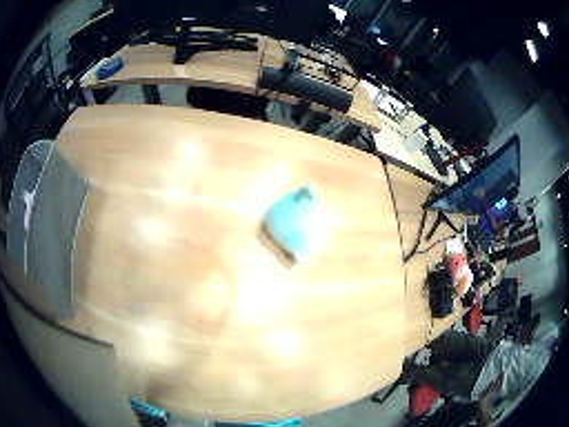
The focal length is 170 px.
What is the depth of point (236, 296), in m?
0.262
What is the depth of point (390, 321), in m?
0.315
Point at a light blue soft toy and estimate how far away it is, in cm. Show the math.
Pixel: (292, 219)
Edge pixels: (279, 200), (317, 238)
Span in pixels = √((317 − 279)² + (238 − 200)²) = 54 px
True span ≈ 9.1 cm
Distance from the camera = focal length × true span / span in pixels = 170 × 9.1 / 54 = 28.6 cm
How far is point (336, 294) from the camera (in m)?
0.317
